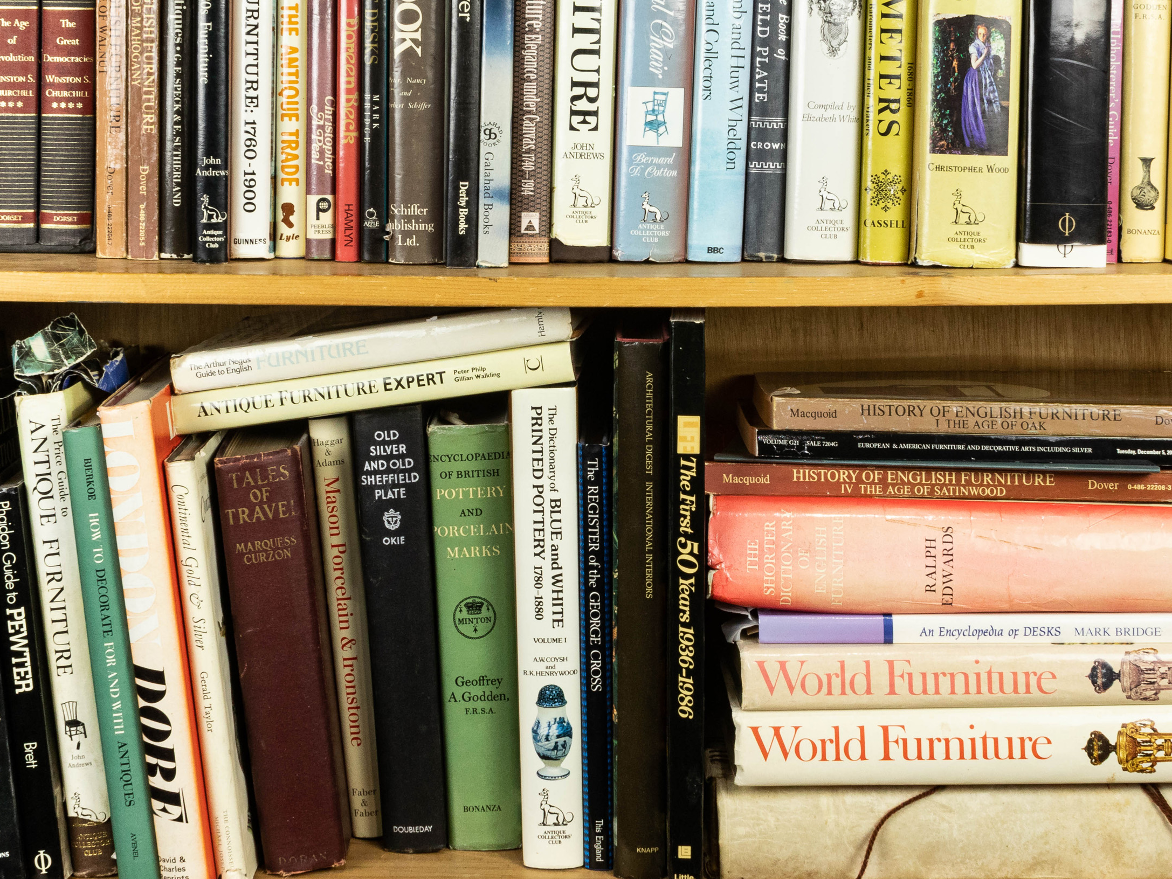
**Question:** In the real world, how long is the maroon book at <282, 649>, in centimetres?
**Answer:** Roughly 24.6 centimeters.

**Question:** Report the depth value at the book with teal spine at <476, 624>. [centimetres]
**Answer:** Roughly 90.9 centimeters.

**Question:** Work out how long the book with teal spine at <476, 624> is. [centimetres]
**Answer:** Roughly 25.3 centimeters.

